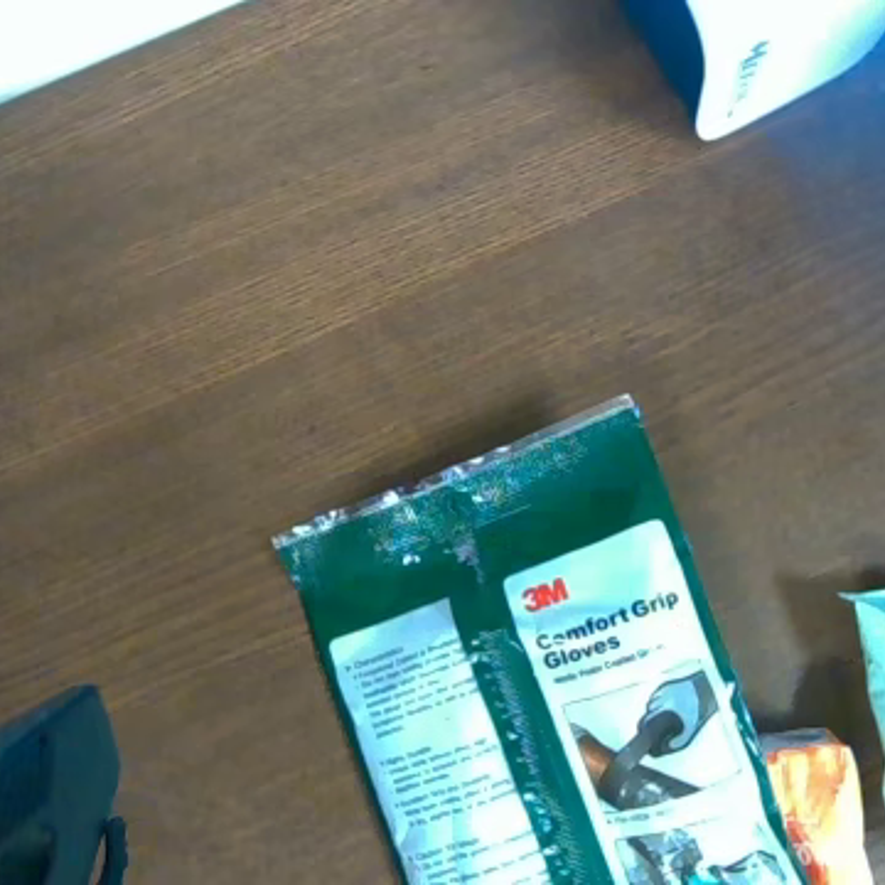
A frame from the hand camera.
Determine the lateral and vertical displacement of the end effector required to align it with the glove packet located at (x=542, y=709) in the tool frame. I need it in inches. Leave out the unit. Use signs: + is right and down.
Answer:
0.4, 5.0
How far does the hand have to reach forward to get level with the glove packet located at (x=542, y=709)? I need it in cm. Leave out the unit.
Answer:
13.3
